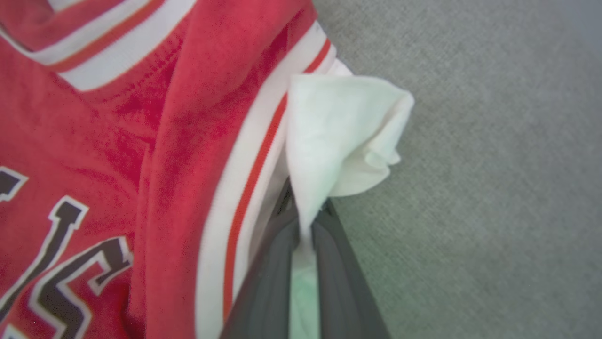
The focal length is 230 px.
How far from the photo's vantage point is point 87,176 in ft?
0.304

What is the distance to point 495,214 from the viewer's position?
104mm

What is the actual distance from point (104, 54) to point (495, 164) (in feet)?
0.526

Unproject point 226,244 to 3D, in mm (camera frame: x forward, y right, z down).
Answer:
(79, -25, 27)

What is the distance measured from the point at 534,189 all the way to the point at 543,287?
0.162 ft

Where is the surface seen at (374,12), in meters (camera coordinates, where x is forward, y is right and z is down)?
(0.102, 0.034, -0.070)

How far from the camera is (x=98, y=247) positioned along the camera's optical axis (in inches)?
3.54

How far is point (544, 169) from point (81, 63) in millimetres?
195

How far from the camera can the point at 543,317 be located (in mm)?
106

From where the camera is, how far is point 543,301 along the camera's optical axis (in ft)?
0.346

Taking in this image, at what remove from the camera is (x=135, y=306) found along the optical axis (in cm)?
8.5

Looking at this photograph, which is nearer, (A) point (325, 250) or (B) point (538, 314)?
(A) point (325, 250)

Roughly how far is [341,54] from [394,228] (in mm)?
80

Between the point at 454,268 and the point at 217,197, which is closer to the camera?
the point at 217,197

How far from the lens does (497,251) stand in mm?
104

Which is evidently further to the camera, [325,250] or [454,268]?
[454,268]

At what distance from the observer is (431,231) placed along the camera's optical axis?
0.333ft
